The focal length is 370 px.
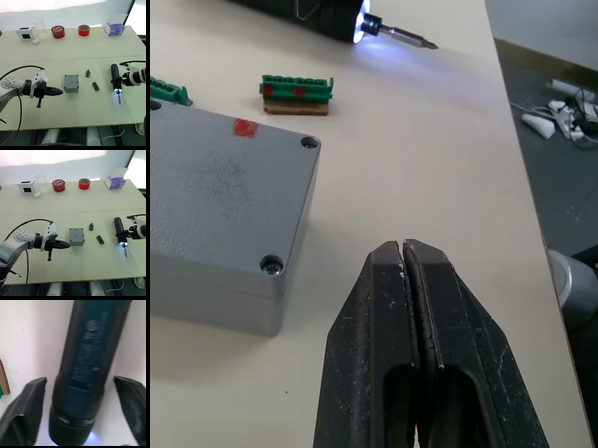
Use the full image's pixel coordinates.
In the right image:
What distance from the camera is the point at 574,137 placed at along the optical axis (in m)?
1.39

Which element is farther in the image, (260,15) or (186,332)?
(260,15)

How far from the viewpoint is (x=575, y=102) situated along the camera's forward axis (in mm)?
1471

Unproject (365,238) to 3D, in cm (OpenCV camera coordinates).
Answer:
(-0.4, 0.7, 17.5)

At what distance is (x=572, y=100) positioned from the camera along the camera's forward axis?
1.47 meters

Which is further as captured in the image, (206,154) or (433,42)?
(433,42)

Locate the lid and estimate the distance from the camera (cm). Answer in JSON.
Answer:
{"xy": [193, 186], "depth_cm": 11.7}

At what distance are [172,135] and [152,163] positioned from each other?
0.59 inches

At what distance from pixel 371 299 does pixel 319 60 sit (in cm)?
23.4

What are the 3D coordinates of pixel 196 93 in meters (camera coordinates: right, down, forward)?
(-0.105, -0.077, 0.214)

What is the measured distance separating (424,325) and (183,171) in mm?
97

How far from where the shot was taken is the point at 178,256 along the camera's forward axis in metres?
0.10

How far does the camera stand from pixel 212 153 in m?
0.13

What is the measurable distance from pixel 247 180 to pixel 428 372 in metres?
0.09

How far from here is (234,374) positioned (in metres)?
0.13

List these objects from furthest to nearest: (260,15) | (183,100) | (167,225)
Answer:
(260,15) → (183,100) → (167,225)

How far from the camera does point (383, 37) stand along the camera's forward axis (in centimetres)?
29.5

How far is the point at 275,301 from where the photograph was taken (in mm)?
118
